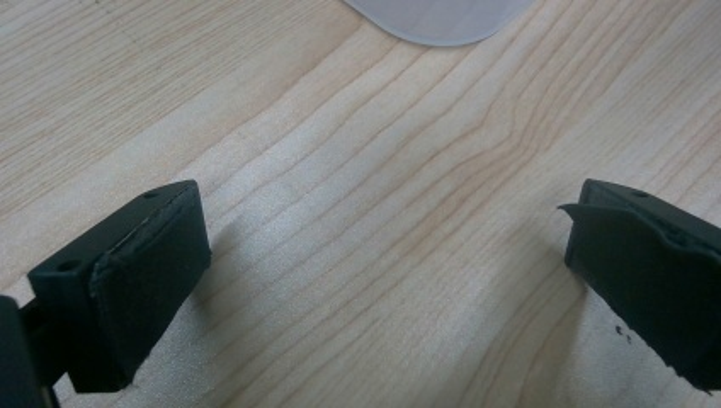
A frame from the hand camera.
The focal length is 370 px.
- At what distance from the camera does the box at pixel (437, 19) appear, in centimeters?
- about 12.8 centimeters
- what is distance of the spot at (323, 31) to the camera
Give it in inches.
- about 5.0 inches
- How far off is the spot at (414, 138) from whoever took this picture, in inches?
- about 4.3 inches
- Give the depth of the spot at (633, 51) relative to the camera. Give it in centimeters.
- about 12.3 centimeters
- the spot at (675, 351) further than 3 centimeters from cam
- yep
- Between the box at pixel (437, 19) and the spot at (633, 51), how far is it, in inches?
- about 2.6 inches
